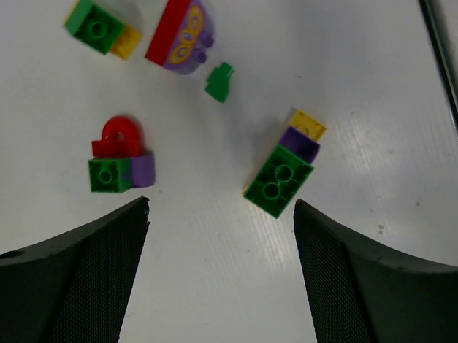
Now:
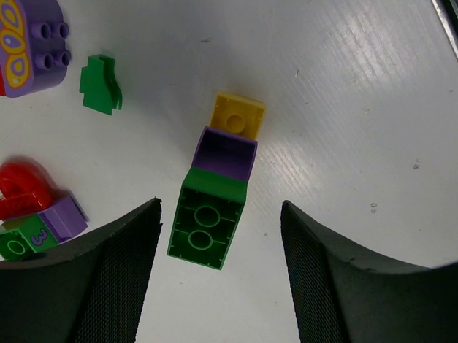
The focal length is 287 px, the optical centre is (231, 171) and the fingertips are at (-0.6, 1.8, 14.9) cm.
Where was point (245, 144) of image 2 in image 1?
[312, 143]
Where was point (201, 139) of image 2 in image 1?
[287, 128]
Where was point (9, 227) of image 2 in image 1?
[106, 159]
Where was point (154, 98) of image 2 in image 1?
[248, 102]
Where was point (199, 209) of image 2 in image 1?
[279, 166]
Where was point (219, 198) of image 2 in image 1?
[297, 161]
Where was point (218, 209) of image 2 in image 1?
[292, 170]
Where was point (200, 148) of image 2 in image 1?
[285, 134]
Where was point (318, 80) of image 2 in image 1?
[363, 122]
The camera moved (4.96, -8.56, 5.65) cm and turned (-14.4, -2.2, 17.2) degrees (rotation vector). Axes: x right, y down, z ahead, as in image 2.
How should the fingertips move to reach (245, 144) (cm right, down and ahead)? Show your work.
Same point in image 1: (312, 143)
Lens distortion: small
Without the rotation = (312, 143) rotated by (14.4, 2.2, -17.2) degrees = (306, 40)
Parallax in y = 40 - 144 = -104 px
Pixels from centre = 40 - 171 = -131 px
Depth = (focal length * move down - pixels from centre * move ahead) / parallax = (287 * (-8.56) - (-131) * 5.65) / (-104) = (-2456.72 - (-740.15)) / (-104) = -1716.57 / (-104) = 16.5 cm
Right of the camera = (x - centre x) * depth / focal length = (245 - 231) * 16.5 / 287 = 0.8 cm
Down from the camera = (y - centre y) * depth / focal length = (144 - 171) * 16.5 / 287 = -1.6 cm
Offset = (right, down, depth) - fingertips = (0.8, -1.6, 16.5) - (-0.6, 1.8, 14.9) = (1.4, -3.4, 1.6) cm
Between the fingers? no
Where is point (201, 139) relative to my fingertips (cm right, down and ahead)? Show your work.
Same point in image 1: (287, 128)
Lens distortion: small
Without the rotation = (287, 128) rotated by (14.4, 2.2, -17.2) degrees = (275, 32)
Parallax in y = 32 - 139 = -107 px
Pixels from centre = 32 - 171 = -139 px
Depth = (focal length * move down - pixels from centre * move ahead) / parallax = (287 * (-8.56) - (-139) * 5.65) / (-107) = (-2456.72 - (-785.35)) / (-107) = -1671.37 / (-107) = 15.6 cm
Right of the camera = (x - centre x) * depth / focal length = (201 - 231) * 15.6 / 287 = -1.6 cm
Down from the camera = (y - centre y) * depth / focal length = (139 - 171) * 15.6 / 287 = -1.7 cm
Offset = (right, down, depth) - fingertips = (-1.6, -1.7, 15.6) - (-0.6, 1.8, 14.9) = (-1.0, -3.5, 0.7) cm
Between the fingers? no
